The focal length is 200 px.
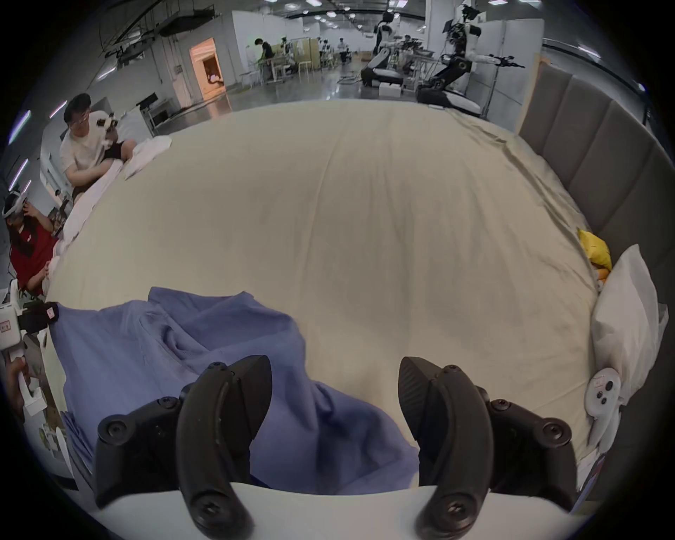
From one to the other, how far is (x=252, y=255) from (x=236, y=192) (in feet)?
0.399

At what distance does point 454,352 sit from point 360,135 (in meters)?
0.361

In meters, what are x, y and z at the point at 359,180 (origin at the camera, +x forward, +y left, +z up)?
(0.237, -0.028, 0.114)

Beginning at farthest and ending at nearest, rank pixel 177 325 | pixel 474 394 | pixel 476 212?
1. pixel 476 212
2. pixel 177 325
3. pixel 474 394

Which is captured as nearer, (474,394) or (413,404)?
(474,394)

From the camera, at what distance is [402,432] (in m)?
0.110

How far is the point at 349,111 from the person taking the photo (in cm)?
39.2

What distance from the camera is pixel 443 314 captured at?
0.151 meters

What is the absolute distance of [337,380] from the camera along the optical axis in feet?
0.430

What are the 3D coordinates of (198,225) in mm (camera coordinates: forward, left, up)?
(216, 181, 58)

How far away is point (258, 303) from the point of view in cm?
16.2

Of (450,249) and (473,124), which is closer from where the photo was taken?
(450,249)

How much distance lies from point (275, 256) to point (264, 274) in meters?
0.021

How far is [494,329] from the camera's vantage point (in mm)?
139

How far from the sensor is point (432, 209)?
0.687 ft

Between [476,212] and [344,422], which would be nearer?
[344,422]

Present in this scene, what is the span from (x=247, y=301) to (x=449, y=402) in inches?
6.33

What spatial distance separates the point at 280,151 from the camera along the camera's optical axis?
293 millimetres

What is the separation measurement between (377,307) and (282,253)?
0.101m

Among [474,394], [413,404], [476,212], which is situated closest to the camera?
[474,394]

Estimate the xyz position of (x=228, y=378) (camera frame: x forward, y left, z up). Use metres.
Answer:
(0.081, 0.055, -0.054)

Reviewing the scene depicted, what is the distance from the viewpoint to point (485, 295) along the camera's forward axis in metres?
0.155

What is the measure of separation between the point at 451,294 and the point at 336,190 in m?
0.172
